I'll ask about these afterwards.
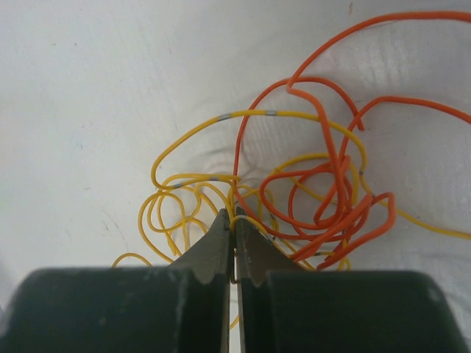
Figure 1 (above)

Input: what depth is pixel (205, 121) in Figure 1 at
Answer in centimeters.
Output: 16.6 centimetres
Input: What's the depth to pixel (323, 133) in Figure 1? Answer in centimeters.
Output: 12.8 centimetres
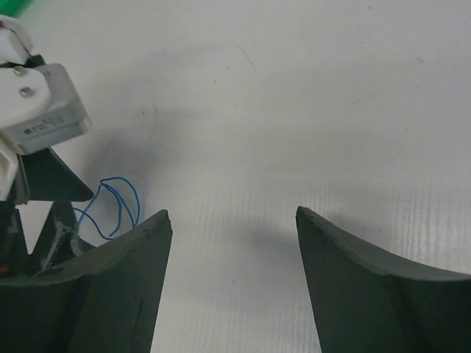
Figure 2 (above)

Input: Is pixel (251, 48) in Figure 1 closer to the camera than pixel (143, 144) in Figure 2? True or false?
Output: true
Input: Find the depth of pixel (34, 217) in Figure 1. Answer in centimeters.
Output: 32.5 centimetres
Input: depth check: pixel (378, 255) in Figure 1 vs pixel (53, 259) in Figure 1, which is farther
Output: pixel (53, 259) in Figure 1
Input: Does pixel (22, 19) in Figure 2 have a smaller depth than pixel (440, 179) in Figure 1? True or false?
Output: false
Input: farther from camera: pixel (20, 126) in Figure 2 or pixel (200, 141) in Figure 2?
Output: pixel (200, 141) in Figure 2
